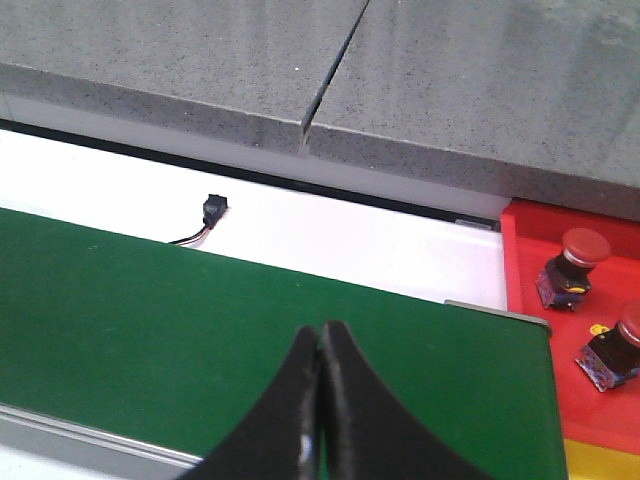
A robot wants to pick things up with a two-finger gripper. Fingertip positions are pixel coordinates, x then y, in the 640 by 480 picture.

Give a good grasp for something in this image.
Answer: [[539, 249], [607, 284]]

